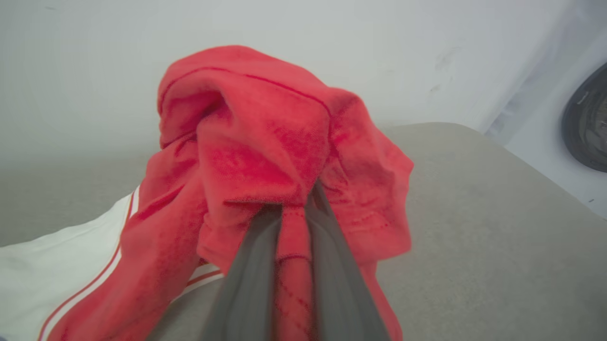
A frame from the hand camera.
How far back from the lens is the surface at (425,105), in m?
0.737m.
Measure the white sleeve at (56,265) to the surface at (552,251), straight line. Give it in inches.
22.4in.
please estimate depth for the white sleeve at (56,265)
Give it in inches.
7.3in.
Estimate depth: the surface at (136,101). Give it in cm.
41.5cm.
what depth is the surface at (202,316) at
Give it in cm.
17.7cm.
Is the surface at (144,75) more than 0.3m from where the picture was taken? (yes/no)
Yes.
